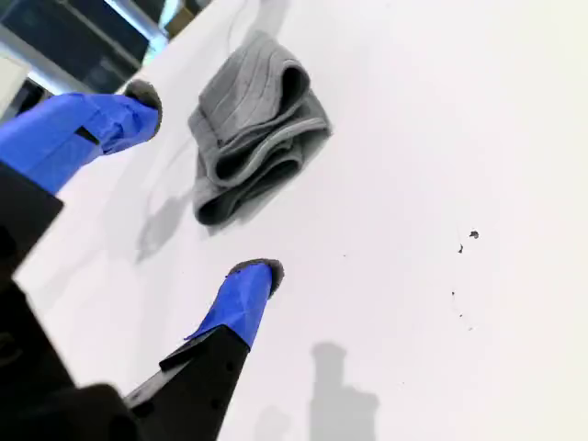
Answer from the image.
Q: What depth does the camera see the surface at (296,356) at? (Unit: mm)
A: 189 mm
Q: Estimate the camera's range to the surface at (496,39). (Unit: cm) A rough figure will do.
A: 21 cm
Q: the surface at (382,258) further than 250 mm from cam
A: no
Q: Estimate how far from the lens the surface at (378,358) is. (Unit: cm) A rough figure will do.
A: 17 cm
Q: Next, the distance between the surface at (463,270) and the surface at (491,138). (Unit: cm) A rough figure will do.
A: 6 cm
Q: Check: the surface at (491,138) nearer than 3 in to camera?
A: no
